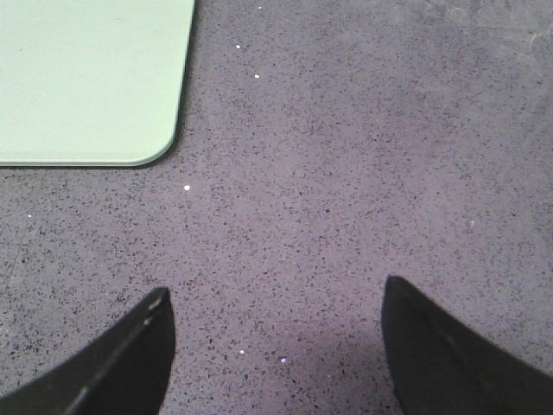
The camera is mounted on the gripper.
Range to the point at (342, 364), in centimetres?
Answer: 28.0 centimetres
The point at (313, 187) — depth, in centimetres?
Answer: 35.4 centimetres
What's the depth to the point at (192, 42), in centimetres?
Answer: 45.0 centimetres
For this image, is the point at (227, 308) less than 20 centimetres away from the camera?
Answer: No
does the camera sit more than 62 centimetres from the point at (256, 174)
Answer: No
